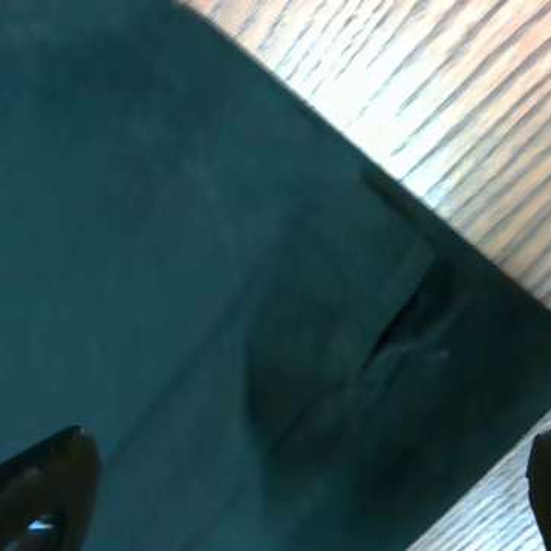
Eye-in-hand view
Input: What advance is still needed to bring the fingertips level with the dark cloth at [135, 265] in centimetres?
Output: 10.2 cm
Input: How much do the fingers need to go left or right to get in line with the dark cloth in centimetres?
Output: 6.9 cm to the left
